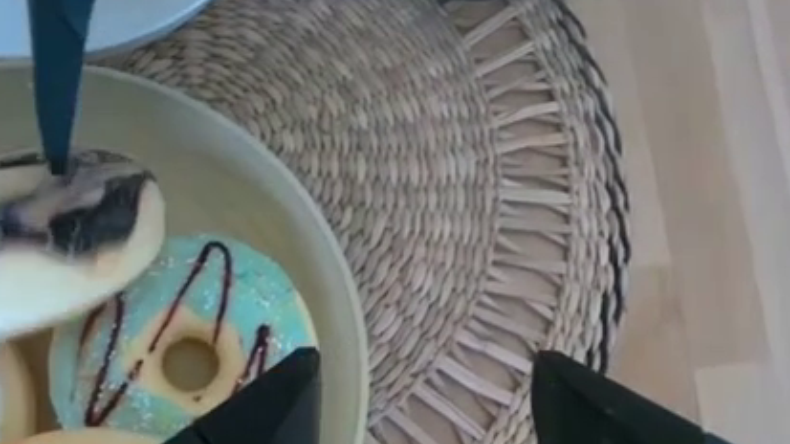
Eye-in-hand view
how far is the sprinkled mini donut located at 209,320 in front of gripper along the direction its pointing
Around 8.3 cm.
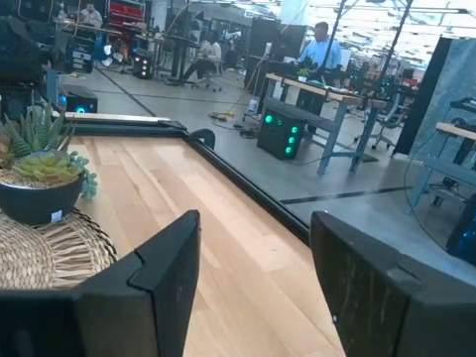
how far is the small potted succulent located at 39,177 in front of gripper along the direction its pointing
Around 22.9 cm.
